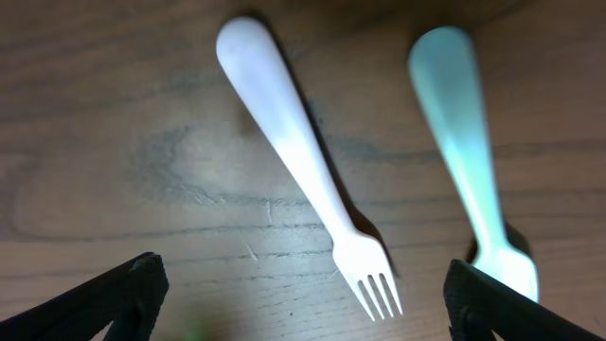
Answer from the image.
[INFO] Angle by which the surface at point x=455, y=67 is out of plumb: 75°
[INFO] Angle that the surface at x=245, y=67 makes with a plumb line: 83°
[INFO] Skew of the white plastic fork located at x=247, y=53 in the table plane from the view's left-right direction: 64°
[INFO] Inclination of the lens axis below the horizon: 64°
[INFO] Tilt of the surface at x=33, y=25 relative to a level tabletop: 0°
